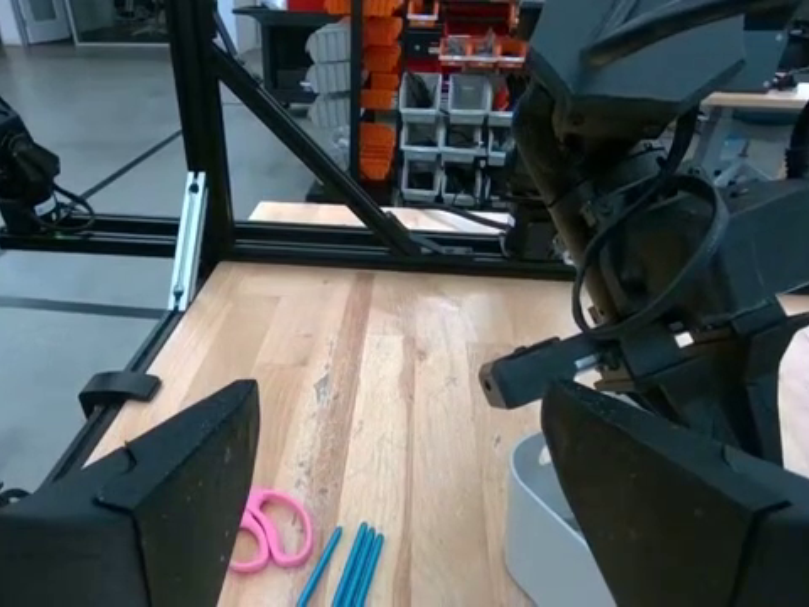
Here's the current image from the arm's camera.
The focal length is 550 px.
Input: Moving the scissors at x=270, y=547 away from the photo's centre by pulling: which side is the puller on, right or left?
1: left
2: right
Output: 1
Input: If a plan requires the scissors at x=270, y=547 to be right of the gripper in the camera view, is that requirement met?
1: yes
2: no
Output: 2
